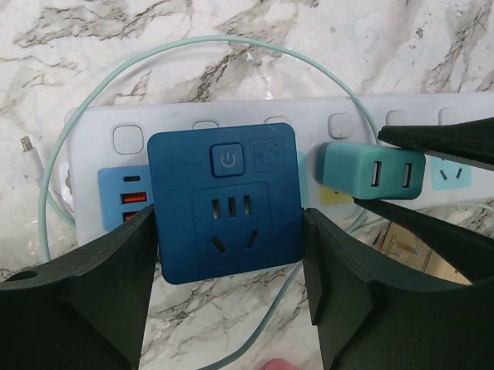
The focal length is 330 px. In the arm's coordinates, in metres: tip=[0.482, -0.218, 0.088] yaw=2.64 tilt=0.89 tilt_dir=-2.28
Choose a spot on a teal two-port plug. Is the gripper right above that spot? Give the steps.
Teal two-port plug: at (363, 170)
Where the gripper would land: (233, 215)
Error right in the image ≈ 0.061 m
Error up in the image ≈ 0.020 m
Image right, in the arm's axes = (cos(yaw), sin(yaw)) = (cos(2.64), sin(2.64)) = (-0.877, 0.481)
Image up, in the arm's axes = (-sin(yaw), cos(yaw)) = (-0.481, -0.877)
Move = error right × image right + error up × image up = 0.061 × (-0.877, 0.481) + 0.020 × (-0.481, -0.877) = (-0.063, 0.012) m
New position = tip + move = (0.482, -0.218) + (-0.063, 0.012) = (0.419, -0.206) m
Length of the move = √((-0.063)² + 0.012²) = 0.064 m
Lined up (within 0.02 m)? 0.064 ≥ 0.02, so no
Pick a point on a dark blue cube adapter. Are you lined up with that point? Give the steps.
Dark blue cube adapter: at (225, 182)
Where the gripper would land: (233, 215)
Error right in the image ≈ -0.007 m
Error up in the image ≈ 0.015 m
Image right, in the arm's axes = (cos(yaw), sin(yaw)) = (cos(2.64), sin(2.64)) = (-0.877, 0.481)
Image up, in the arm's axes = (-sin(yaw), cos(yaw)) = (-0.481, -0.877)
Move = error right × image right + error up × image up = -0.007 × (-0.877, 0.481) + 0.015 × (-0.481, -0.877) = (-0.001, -0.017) m
New position = tip + move = (0.482, -0.218) + (-0.001, -0.017) = (0.481, -0.235) m
Length of the move = √((-0.001)² + (-0.017)²) = 0.017 m
Lined up (within 0.02 m)? 0.017 < 0.02, so yes
